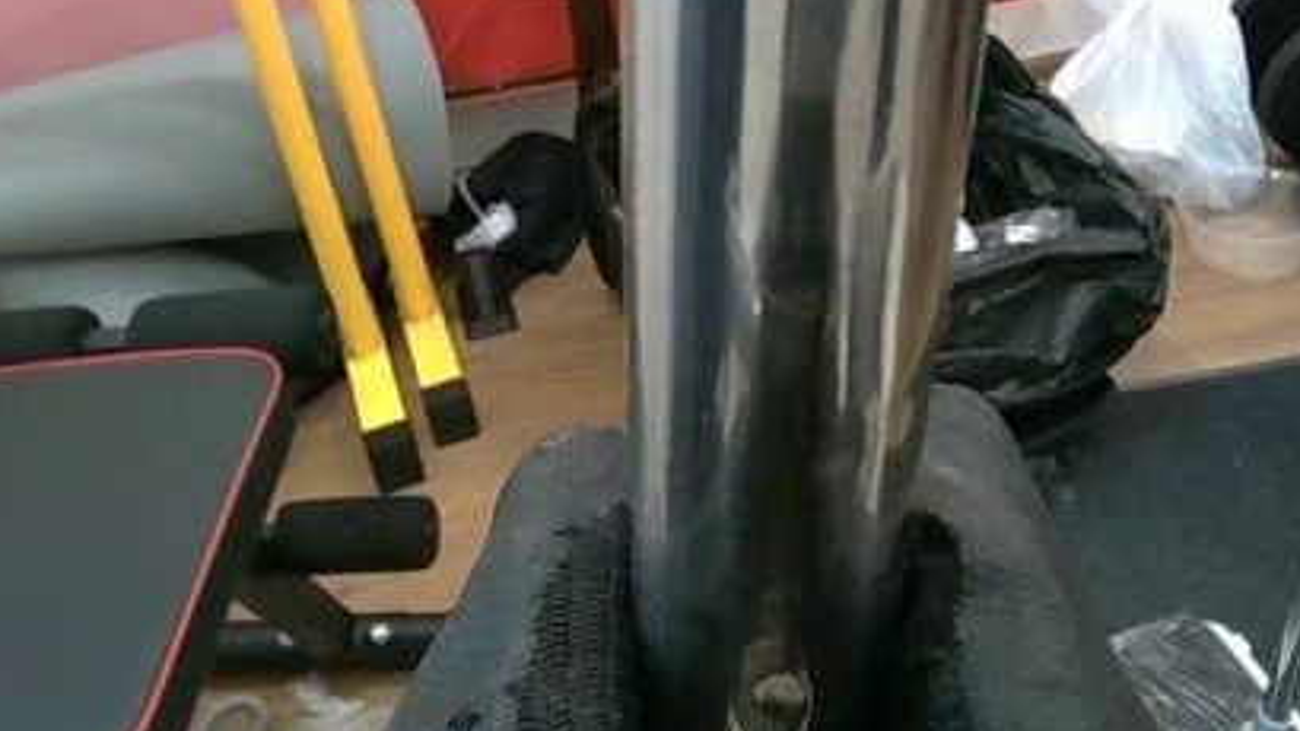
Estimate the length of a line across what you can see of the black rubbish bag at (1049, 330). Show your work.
Real size ≈ 30.9 cm
Edge pixels: (1031, 441), (1082, 130)
Size in pixels = sqrt((1082 - 1031)^2 + (441 - 130)^2) = 315 px
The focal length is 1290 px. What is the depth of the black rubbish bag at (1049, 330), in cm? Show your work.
Distance from the camera = focal length * real size / size in pixels = 1290 * 30.9 / 315 = 126.5 cm
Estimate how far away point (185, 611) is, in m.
0.61
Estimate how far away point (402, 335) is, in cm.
150.1
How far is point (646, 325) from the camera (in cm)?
6.8
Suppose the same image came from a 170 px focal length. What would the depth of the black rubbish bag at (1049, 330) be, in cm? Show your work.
Distance from the camera = focal length * real size / size in pixels = 170 * 30.9 / 315 = 16.7 cm
